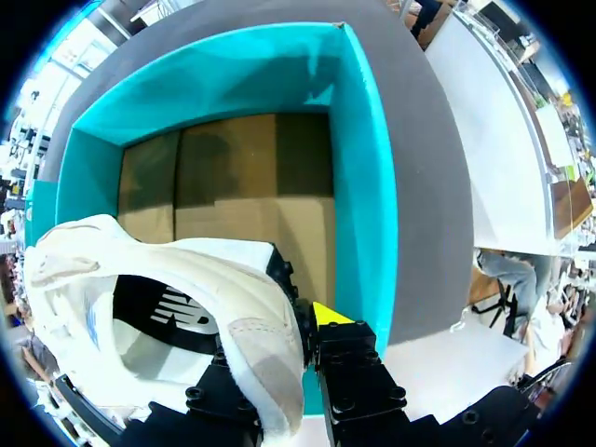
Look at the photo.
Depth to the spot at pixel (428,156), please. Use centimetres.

22.3 centimetres

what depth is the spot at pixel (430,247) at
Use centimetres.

22.5 centimetres

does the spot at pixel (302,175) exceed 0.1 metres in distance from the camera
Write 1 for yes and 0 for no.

1

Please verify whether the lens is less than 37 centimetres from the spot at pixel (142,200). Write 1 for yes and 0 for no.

1

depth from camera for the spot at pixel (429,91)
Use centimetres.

22.1 centimetres

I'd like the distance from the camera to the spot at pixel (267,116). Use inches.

8.9 inches

